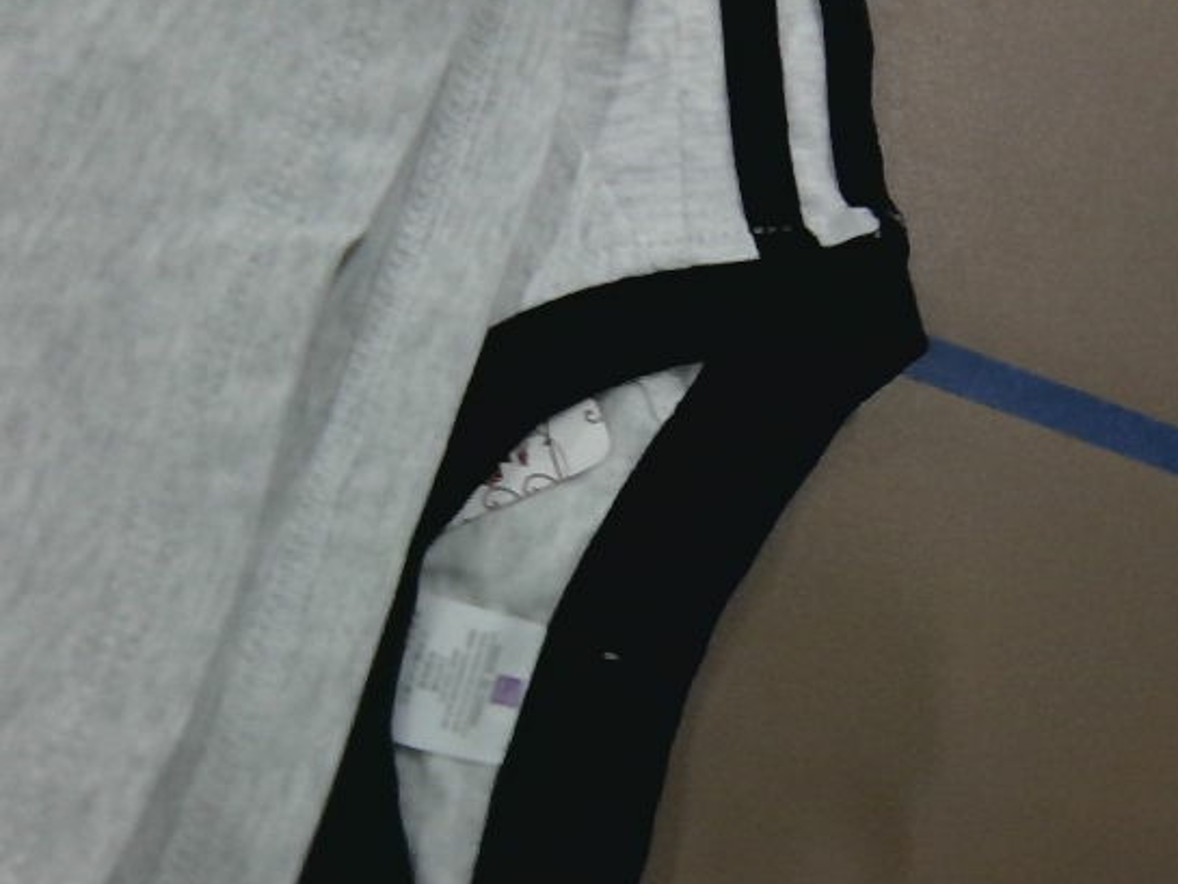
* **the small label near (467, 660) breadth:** 2.1 centimetres
